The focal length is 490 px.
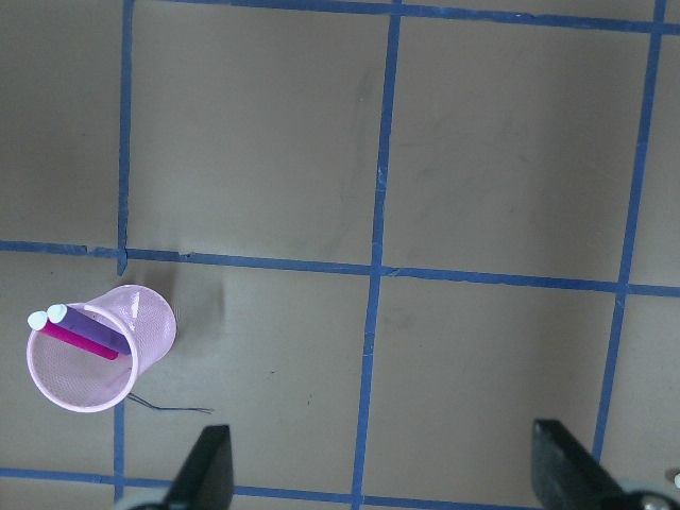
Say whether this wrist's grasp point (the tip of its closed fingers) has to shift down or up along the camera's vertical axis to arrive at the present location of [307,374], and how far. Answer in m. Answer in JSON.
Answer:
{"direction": "down", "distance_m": 0.061}

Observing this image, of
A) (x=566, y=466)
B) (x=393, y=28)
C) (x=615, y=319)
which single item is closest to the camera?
(x=566, y=466)

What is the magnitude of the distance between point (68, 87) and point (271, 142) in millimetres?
196

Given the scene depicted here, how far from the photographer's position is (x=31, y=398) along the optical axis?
1.646 ft

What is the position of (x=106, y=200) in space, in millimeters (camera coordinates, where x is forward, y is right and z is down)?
(473, -225, -53)

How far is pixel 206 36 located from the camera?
45.1cm

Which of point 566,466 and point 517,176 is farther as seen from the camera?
point 517,176

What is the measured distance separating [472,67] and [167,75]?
280mm

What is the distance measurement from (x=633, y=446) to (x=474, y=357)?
18.9cm

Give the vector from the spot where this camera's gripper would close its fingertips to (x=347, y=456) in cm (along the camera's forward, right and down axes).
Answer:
(34.3, -0.6, 14.7)

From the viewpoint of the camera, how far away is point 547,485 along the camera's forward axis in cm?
13.4

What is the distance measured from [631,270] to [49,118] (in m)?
0.571

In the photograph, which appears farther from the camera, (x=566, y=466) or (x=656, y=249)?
(x=656, y=249)

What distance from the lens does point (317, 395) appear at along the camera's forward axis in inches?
19.49

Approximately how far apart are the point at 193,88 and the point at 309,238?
175mm

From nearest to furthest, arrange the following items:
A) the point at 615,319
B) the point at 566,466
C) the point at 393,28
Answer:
the point at 566,466
the point at 393,28
the point at 615,319

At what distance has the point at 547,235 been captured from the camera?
46.9 centimetres

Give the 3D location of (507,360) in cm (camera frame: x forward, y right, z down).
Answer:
(48.7, 16.3, 10.4)

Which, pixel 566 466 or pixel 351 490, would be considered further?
pixel 351 490

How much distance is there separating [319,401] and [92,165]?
1.038 ft

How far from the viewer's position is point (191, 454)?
12.7cm

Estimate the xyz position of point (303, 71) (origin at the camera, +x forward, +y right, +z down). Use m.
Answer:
(0.453, -0.036, -0.168)

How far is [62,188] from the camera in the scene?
0.472m

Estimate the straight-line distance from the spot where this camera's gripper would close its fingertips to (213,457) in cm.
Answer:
5.7

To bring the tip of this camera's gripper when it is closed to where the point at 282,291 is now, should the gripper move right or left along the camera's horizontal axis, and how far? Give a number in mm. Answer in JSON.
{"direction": "left", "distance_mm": 70}

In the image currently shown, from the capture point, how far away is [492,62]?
0.449 meters

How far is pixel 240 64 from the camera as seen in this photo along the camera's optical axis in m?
0.453
